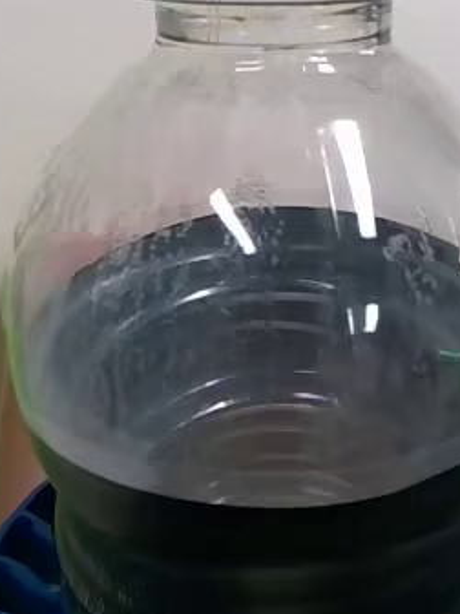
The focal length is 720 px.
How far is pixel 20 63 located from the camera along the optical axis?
1.313 ft

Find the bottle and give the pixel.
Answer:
(276,381)

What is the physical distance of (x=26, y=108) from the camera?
41.2 centimetres

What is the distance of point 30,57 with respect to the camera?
1.315 ft

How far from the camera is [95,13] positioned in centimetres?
40.3

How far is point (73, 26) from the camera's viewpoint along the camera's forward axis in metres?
0.402

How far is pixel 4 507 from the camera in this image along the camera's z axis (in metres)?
0.396

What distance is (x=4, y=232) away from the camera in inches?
17.31

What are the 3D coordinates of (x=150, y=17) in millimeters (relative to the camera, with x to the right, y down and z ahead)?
(-47, -172, 415)

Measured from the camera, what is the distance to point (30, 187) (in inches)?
17.06
